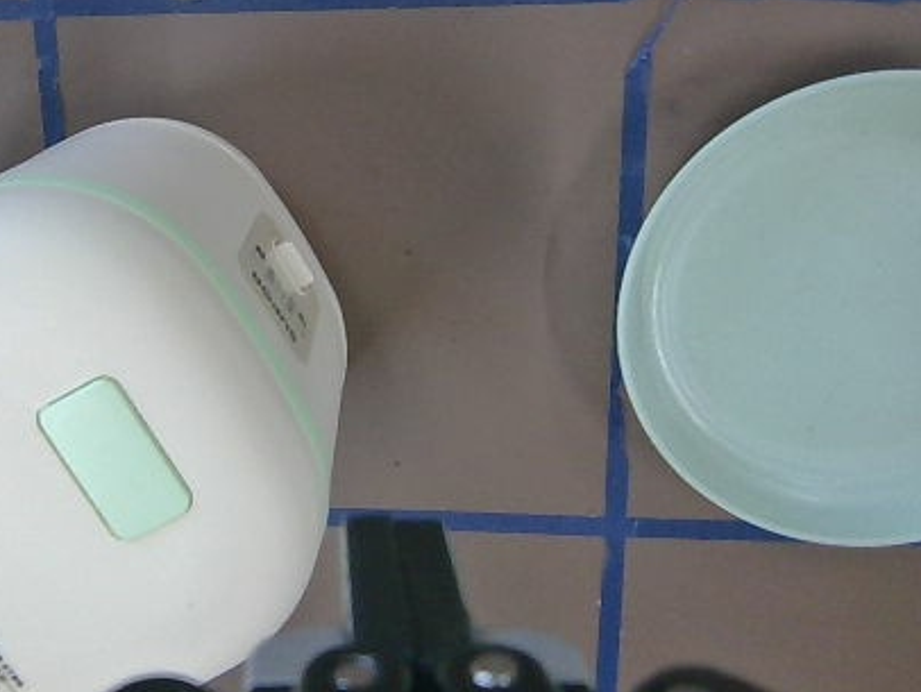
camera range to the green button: 281 millimeters.
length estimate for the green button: 44 millimeters.
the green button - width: 26 millimeters.
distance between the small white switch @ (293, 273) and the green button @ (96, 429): 114 millimeters.
